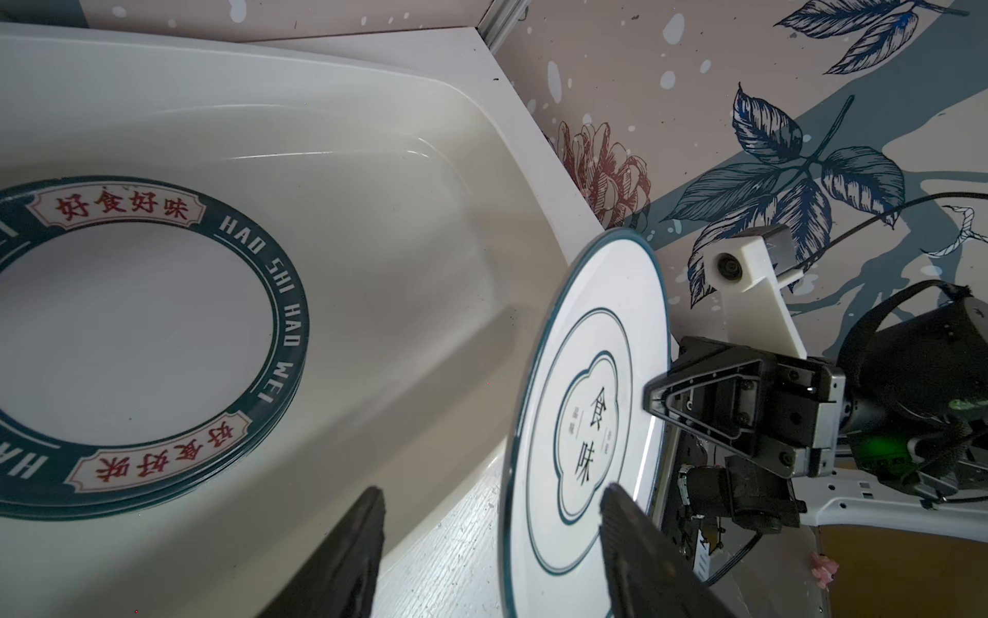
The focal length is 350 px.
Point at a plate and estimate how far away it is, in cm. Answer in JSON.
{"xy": [156, 312], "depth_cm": 22.2}
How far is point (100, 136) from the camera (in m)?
0.227
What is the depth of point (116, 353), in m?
0.206
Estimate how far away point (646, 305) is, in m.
0.202
